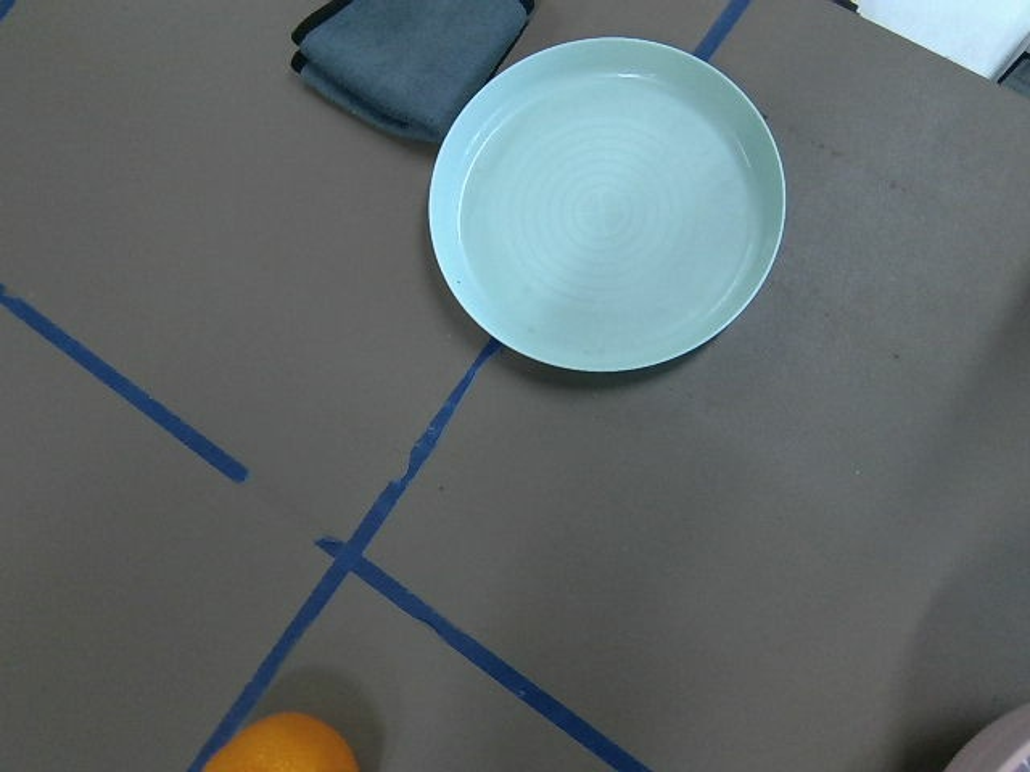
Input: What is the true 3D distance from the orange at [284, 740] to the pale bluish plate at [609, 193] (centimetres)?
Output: 31.7
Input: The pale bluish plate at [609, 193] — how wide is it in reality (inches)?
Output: 7.4
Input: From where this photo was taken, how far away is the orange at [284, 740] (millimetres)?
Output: 337
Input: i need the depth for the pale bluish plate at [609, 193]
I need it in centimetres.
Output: 40.8
